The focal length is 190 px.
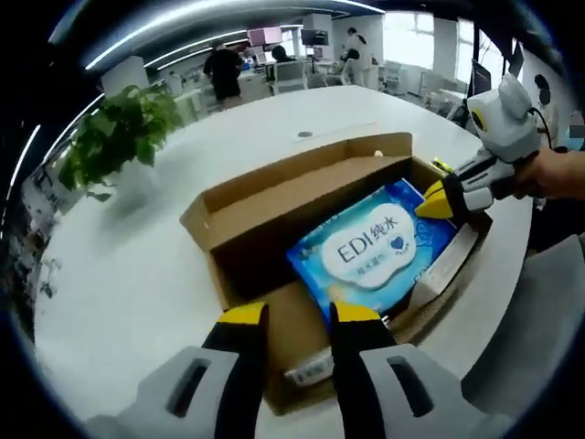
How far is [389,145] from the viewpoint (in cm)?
27.7

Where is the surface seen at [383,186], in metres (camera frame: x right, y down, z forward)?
(0.109, -0.041, 0.231)

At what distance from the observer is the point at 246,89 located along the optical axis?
7.625 ft

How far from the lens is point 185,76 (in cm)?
348.1

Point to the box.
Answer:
[274,187]

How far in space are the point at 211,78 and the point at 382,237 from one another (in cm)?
285.7

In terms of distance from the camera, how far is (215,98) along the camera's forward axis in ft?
7.414

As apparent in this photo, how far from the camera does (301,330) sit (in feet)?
0.604

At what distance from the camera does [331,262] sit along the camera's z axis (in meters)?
0.186

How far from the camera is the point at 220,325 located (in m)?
0.078

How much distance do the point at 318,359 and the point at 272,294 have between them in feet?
0.318

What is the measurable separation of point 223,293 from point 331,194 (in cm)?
14.3

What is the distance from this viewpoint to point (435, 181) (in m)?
0.214

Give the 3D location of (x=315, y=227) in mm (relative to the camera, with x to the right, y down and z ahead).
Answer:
(18, 11, 214)

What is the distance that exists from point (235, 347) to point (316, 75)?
3662 mm

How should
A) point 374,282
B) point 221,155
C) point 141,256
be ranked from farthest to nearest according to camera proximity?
1. point 221,155
2. point 141,256
3. point 374,282

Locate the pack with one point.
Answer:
(370, 251)

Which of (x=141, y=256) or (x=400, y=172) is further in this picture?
(x=141, y=256)

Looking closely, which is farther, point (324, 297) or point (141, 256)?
point (141, 256)
